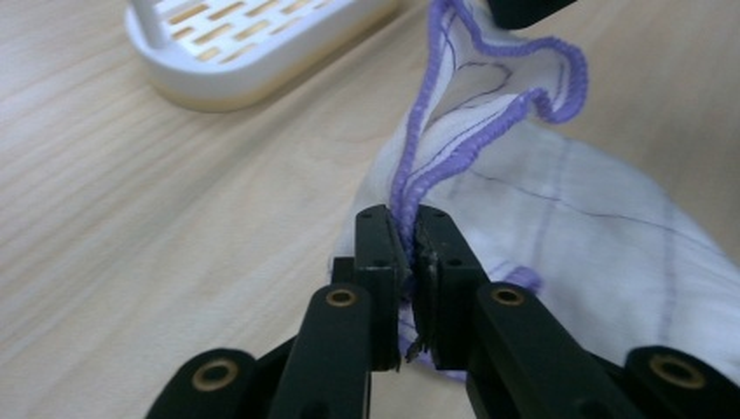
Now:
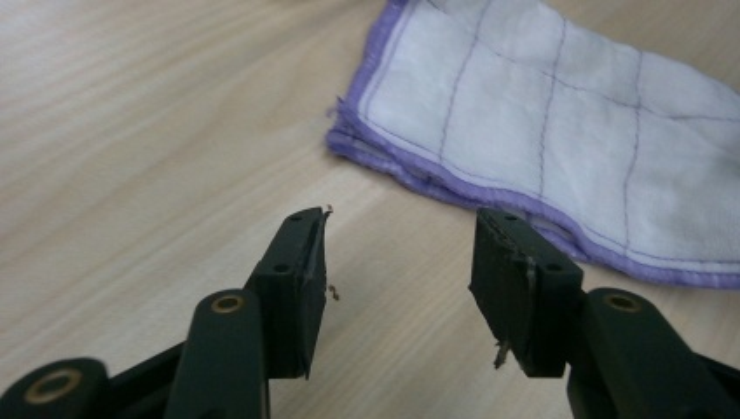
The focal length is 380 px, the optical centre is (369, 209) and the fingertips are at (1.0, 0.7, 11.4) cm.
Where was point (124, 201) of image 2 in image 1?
out of view
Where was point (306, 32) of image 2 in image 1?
[243, 160]
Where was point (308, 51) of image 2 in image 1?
[247, 184]
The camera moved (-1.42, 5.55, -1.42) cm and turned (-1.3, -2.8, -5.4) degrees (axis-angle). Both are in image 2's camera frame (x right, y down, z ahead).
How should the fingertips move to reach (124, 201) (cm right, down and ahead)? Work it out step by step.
Match in image 1: out of view, so can't triangulate
Depth ~ 13.4 cm
Right of the camera = (x - centre x) * depth / focal length = (124 - 369) * 13.4 / 380 = -8.6 cm
Down from the camera = (y - centre y) * depth / focal length = (201 - 209) * 13.4 / 380 = -0.3 cm
From the fingertips = (right, down, depth) - fingertips = (-8.6, -0.3, 13.4) - (1.0, 0.7, 11.4) = (-9.6, -1.0, 2.0) cm
Between the fingers? no
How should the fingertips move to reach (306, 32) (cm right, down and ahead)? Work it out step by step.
Match in image 1: (243, 160)
Lens distortion: small
Corrected for the turn = (243, 160) rotated by (1.3, 2.8, 5.4) degrees = (268, 141)
Shift in y = 141 - 32 = 109 px
Pixels from centre = 141 - 209 = -68 px
Depth = (focal length * move down - pixels from centre * move ahead) / shift = (380 * 5.55 - (-68) * (-1.42)) / 109 = (2109 - 96.56) / 109 = 2012.44 / 109 = 18.5 cm
Right of the camera = (x - centre x) * depth / focal length = (306 - 369) * 18.5 / 380 = -3.1 cm
Down from the camera = (y - centre y) * depth / focal length = (32 - 209) * 18.5 / 380 = -8.6 cm
From the fingertips = (right, down, depth) - fingertips = (-3.1, -8.6, 18.5) - (1.0, 0.7, 11.4) = (-4.1, -9.3, 7.1) cm
Between the fingers? no
